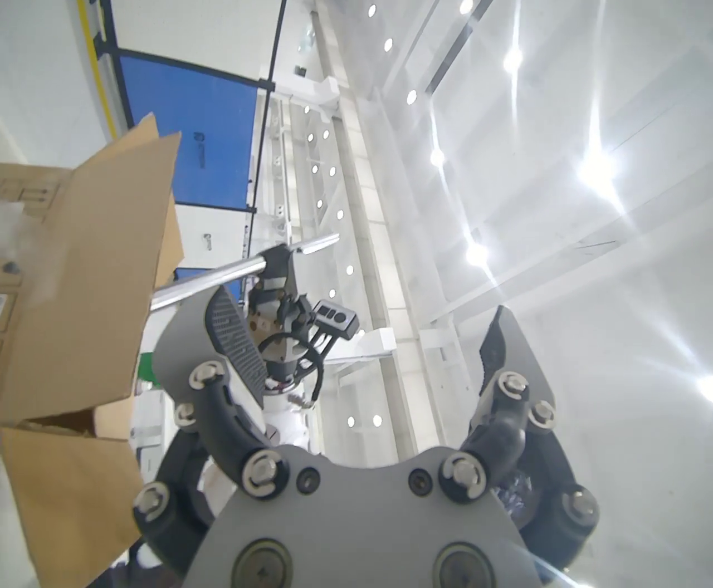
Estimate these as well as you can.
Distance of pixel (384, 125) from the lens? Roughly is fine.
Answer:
6.4 meters
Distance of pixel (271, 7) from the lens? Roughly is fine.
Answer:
1.6 meters
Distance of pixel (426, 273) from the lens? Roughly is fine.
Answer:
5.8 meters
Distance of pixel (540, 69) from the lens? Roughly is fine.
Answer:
3.5 meters
